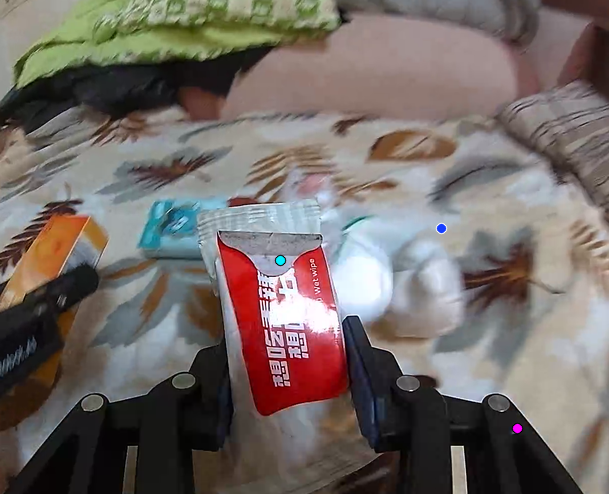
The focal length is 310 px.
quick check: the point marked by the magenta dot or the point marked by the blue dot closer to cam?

The point marked by the magenta dot

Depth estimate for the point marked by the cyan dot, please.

Around 10.7 cm

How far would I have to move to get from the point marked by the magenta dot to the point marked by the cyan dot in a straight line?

Around 9.0 cm

